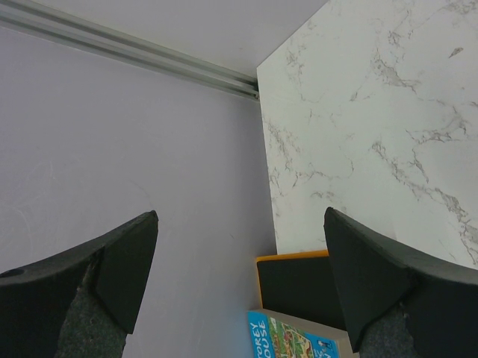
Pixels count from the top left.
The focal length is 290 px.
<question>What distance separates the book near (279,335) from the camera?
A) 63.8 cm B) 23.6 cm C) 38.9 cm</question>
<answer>C)</answer>
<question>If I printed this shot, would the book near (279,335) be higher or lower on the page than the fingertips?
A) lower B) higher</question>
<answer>A)</answer>
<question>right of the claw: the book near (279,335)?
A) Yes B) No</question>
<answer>A)</answer>
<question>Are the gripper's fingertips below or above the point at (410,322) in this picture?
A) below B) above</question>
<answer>B)</answer>
